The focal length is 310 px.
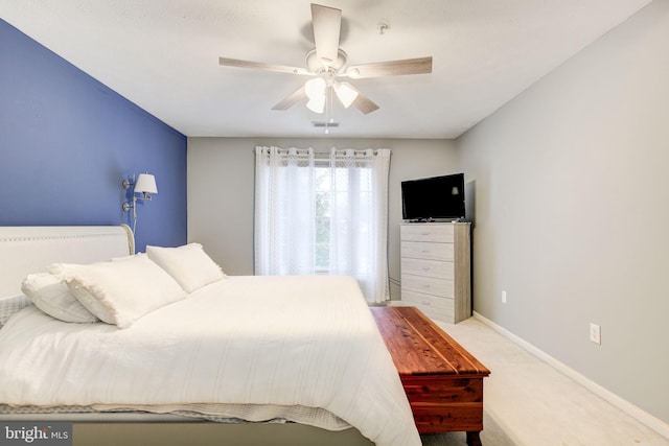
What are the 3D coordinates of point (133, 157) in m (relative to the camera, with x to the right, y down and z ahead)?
(-2.08, -0.68, 3.21)

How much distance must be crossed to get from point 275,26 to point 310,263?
300 centimetres

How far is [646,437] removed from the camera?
1688 mm

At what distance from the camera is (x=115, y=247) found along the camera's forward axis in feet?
8.78

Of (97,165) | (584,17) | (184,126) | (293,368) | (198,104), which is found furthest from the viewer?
(184,126)

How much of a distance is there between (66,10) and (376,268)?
384 cm

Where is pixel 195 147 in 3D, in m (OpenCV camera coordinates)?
(-1.95, -1.06, 4.38)

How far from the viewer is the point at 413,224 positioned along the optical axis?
4.06 metres

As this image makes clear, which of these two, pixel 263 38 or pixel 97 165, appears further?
pixel 97 165

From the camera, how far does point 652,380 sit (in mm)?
1753

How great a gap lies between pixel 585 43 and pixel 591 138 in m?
0.66

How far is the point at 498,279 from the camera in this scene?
3.38 m

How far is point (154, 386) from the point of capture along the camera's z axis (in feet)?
4.32

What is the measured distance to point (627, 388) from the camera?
190cm

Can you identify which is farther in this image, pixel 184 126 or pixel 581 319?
pixel 184 126

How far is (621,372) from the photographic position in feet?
6.39

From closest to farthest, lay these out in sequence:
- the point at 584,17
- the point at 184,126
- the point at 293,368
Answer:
the point at 293,368
the point at 584,17
the point at 184,126

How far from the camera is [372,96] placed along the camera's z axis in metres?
3.03

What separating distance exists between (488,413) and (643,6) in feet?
8.39

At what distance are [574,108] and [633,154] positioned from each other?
0.64 m

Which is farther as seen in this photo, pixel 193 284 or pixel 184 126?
pixel 184 126

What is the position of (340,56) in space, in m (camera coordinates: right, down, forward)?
(0.04, -1.18, 2.21)

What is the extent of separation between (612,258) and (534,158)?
112cm
